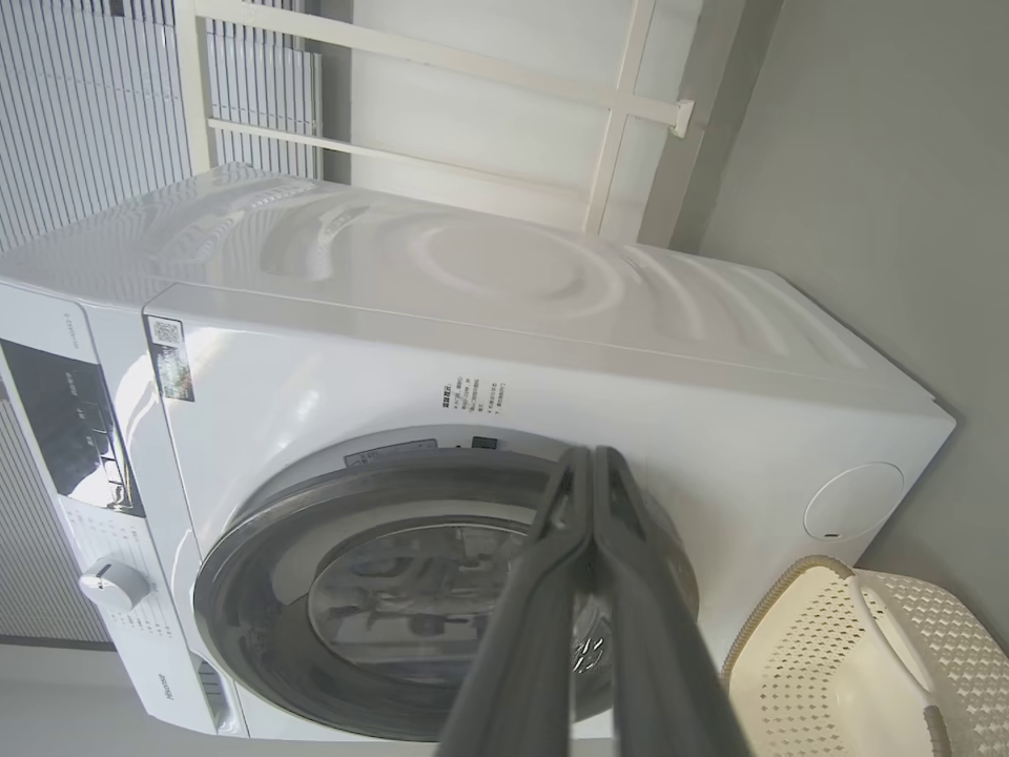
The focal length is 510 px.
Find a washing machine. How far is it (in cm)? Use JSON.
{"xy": [313, 361], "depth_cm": 38.2}
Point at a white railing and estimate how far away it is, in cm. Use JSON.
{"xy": [603, 98], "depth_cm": 116.1}
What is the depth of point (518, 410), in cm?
41.7
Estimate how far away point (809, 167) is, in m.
0.825
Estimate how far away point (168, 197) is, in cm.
52.7
